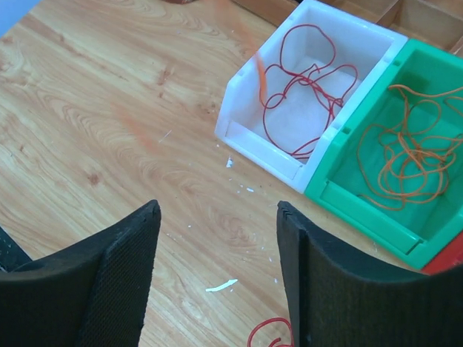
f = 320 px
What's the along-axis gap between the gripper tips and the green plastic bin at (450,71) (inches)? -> 7.2 in.
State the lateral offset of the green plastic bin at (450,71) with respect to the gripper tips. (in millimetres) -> 213 mm to the right.
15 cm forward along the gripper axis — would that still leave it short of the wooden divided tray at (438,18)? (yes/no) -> Yes.
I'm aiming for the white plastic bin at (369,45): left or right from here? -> Right.
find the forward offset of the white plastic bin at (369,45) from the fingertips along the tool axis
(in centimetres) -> 23.5 cm.
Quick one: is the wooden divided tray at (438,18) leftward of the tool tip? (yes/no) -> No.
